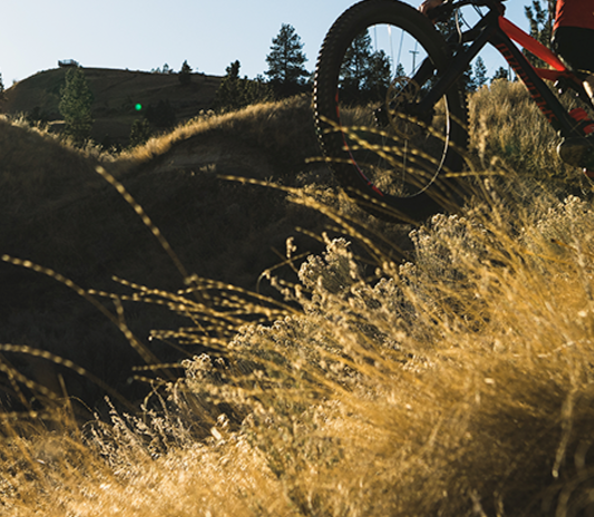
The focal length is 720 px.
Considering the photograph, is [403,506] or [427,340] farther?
[427,340]

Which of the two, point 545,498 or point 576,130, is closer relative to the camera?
point 545,498

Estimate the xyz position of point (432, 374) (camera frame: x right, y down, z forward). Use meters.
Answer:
(0.43, 0.36, 2.43)

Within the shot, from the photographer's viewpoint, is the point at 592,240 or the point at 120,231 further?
the point at 120,231

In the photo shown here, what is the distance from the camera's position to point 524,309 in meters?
2.59

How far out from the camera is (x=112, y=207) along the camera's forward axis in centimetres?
1807

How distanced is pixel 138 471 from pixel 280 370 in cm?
101

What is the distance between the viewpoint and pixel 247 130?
62.3ft

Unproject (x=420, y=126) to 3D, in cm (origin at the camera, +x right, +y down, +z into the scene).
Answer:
(76, -83, 449)

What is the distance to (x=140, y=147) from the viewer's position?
20.4 m

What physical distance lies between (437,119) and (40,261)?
44.3 ft

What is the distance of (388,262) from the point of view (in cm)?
338

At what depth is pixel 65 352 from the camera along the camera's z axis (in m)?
12.6

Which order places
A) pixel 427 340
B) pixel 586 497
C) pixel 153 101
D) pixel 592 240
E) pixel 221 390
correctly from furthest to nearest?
pixel 153 101 > pixel 592 240 > pixel 427 340 > pixel 221 390 > pixel 586 497

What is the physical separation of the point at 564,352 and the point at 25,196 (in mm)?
18371

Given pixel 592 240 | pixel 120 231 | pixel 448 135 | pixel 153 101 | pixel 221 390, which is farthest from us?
pixel 153 101

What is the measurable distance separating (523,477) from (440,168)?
2749mm

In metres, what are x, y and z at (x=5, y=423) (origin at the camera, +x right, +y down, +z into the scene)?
(-1.23, 0.69, 3.00)

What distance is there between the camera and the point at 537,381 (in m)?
2.19

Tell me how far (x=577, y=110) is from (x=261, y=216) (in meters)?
11.6

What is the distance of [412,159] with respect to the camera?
489 cm

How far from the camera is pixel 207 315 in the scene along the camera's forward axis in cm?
344

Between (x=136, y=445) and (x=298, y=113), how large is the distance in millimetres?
16584
